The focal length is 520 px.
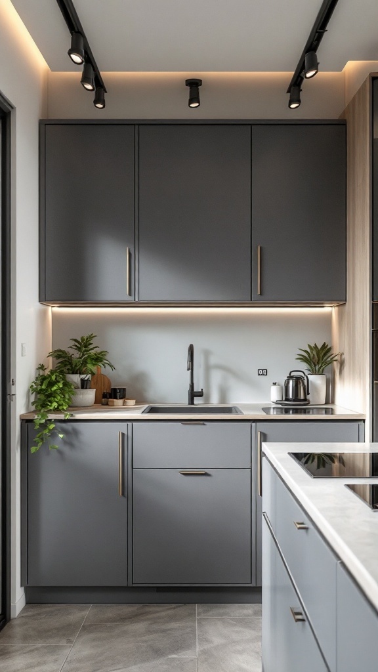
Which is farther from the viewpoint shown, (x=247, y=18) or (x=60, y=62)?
(x=60, y=62)

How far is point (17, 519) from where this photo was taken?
2627 millimetres

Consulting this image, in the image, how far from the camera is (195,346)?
3.32 meters

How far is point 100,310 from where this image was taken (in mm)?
3322

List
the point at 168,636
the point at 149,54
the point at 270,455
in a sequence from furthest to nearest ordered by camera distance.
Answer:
the point at 149,54 > the point at 168,636 > the point at 270,455

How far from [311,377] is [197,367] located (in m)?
0.71

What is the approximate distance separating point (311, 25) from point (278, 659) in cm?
278

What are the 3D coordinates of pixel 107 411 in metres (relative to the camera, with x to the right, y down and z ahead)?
(-0.44, 0.41, 2.83)

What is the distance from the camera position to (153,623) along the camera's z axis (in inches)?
98.0

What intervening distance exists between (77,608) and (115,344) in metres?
1.50

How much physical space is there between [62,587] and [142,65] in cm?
295

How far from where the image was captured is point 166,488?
8.84 ft

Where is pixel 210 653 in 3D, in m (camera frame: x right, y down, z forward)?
(0.09, 1.36, 2.22)

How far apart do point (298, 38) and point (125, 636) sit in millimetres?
3092

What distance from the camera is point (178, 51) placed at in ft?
9.44

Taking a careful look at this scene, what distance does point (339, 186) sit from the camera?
2.97 metres

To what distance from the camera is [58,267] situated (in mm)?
2975

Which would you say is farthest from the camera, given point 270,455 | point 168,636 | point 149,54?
point 149,54

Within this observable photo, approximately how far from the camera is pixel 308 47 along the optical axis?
8.61ft

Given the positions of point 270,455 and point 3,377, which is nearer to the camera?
point 270,455

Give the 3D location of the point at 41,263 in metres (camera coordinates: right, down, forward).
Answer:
(-0.84, -0.41, 2.96)

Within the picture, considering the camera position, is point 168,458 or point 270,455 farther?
point 168,458

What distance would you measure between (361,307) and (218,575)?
1574 mm
